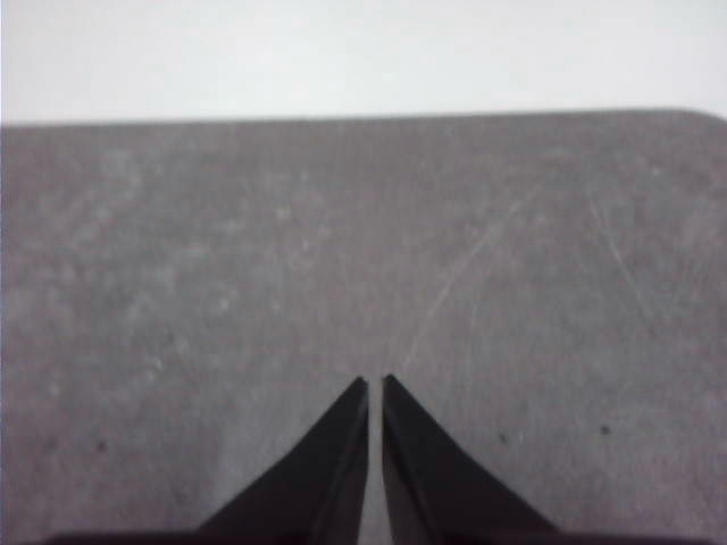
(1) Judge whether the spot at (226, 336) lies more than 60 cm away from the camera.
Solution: No.
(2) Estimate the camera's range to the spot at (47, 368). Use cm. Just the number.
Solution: 29.5
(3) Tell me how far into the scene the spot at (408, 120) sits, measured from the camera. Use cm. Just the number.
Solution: 67.6
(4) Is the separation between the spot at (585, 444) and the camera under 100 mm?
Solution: No.
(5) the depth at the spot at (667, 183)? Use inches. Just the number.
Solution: 20.1
